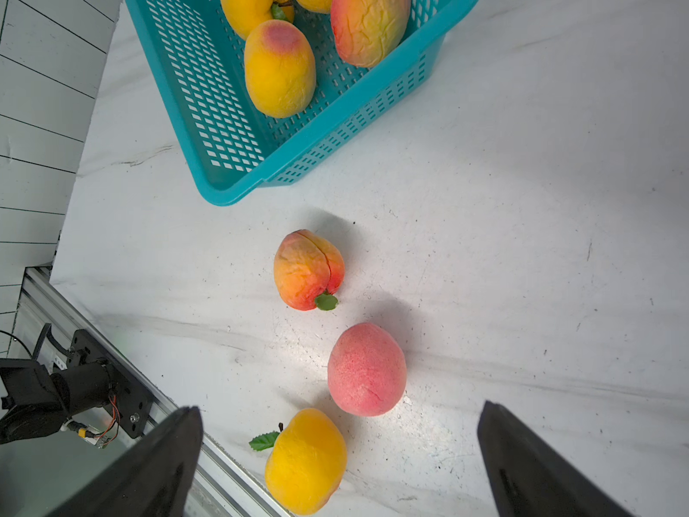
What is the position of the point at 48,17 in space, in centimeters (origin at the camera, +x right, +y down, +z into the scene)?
(-48.7, -37.0, 46.2)

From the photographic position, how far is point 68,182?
0.558m

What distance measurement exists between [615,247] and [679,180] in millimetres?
60

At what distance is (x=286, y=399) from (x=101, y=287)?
37.4cm

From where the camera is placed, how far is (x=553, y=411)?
0.807 ft

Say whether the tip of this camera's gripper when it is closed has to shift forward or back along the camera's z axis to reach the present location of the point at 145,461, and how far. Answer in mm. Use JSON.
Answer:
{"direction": "back", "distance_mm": 25}

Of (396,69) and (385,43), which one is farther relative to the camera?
(385,43)

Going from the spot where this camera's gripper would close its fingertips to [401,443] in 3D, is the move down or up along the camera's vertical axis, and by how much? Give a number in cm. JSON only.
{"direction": "down", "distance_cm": 12.0}

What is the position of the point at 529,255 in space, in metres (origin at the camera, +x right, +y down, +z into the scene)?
(0.160, -0.003, 0.256)

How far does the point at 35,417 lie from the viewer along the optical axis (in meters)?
0.341

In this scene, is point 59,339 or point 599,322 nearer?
point 599,322

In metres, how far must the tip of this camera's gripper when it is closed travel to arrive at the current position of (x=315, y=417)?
0.219

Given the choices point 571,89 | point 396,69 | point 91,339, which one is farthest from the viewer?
point 91,339

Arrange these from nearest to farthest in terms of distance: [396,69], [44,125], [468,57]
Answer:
[396,69]
[468,57]
[44,125]

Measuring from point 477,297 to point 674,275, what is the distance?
0.135 metres

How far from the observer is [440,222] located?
0.282m

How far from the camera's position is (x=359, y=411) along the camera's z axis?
0.239 m

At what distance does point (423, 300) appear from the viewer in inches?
11.24

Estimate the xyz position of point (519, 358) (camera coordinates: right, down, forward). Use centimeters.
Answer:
(15.2, 8.1, 25.6)

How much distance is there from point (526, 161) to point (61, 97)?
73.7 cm

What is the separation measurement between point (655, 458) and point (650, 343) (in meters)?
0.080

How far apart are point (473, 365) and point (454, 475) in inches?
3.87

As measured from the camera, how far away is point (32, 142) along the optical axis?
496 mm

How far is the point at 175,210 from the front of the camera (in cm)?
40.9

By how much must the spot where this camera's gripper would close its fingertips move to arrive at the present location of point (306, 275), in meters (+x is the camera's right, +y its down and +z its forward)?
(-0.033, -0.036, 0.165)

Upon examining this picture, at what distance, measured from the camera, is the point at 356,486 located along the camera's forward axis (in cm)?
30.4

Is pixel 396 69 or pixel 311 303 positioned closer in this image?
pixel 396 69
